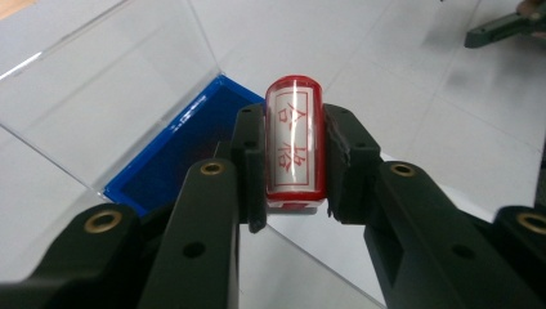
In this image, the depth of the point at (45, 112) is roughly 184 millimeters.
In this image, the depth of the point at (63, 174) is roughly 206 millimeters.
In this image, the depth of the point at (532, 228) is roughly 61 millimeters.
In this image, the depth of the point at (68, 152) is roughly 214 millimeters.
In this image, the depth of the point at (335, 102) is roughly 261 millimeters.
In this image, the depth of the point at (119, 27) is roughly 182 millimeters.
